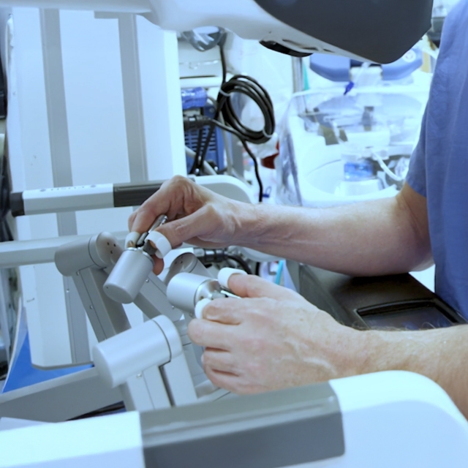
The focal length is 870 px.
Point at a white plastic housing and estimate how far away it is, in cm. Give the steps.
Pixel: (131, 353)
Endpoints: (97, 369), (164, 337)
Size in the image = √((164 - 97)² + (369 - 337)²) = 74 px
True size ≈ 8.5 cm
Depth = focal length · true size / size in the image = 870 · 8.5 / 74 = 99.9 cm
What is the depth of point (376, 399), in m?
0.896
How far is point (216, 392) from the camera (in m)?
1.132
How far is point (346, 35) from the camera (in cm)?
107.9
